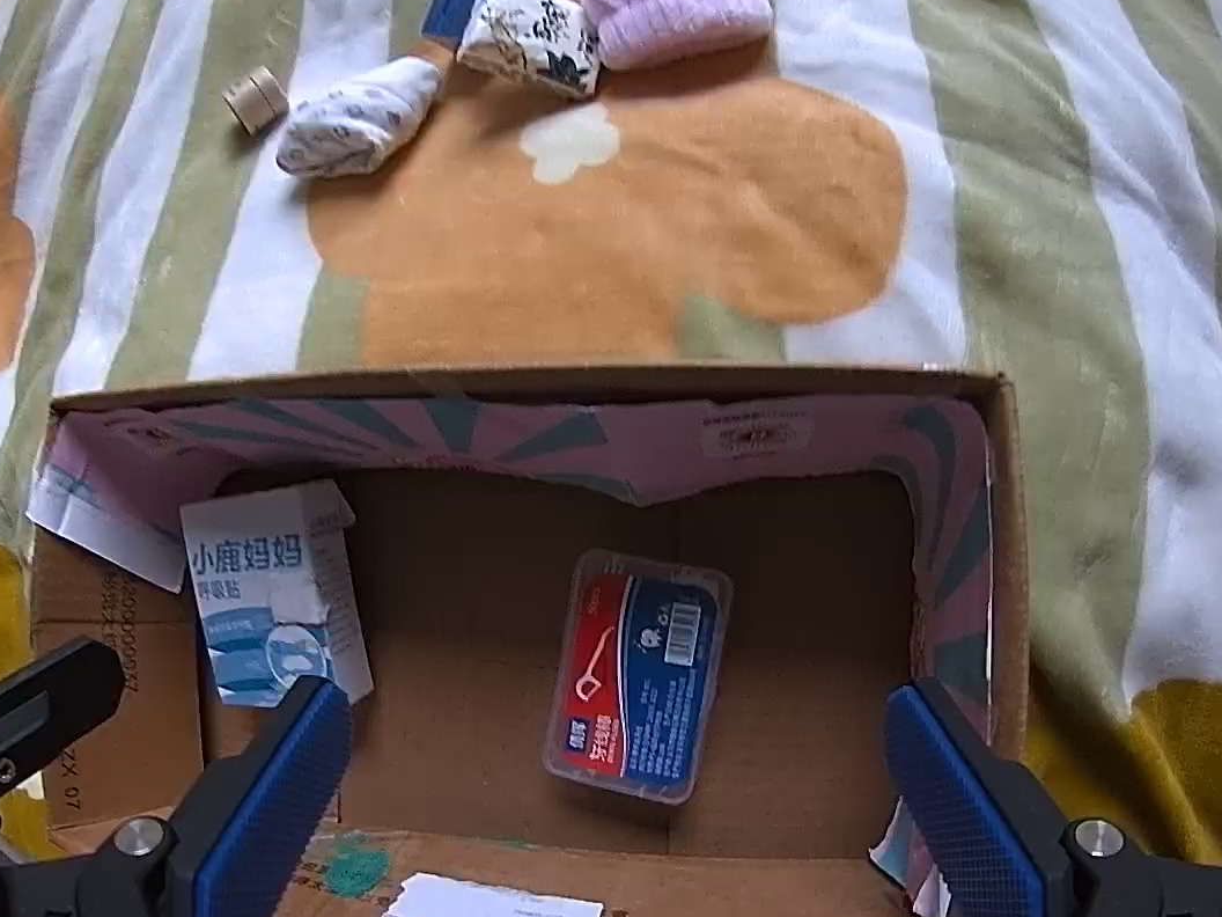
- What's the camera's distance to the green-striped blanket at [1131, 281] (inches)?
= 8.3
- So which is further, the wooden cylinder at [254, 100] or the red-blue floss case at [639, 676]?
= wooden cylinder
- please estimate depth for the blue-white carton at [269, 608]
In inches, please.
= 9.3
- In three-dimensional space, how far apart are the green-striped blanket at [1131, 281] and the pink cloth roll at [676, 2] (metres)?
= 0.216
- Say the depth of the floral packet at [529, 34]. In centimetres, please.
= 25.6
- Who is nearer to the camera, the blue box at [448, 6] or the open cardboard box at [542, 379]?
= open cardboard box
